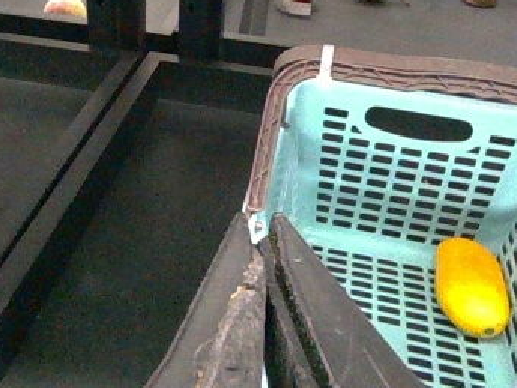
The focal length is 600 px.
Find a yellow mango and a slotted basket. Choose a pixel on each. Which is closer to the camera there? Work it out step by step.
Yellow mango: at (469, 278), depth ≈ 57.7 cm
Slotted basket: at (385, 163), depth ≈ 63.9 cm
Comparison: 57.7 < 63.9
Closer: yellow mango
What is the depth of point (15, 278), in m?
0.554
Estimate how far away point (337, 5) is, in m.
1.348
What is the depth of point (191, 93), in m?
0.949
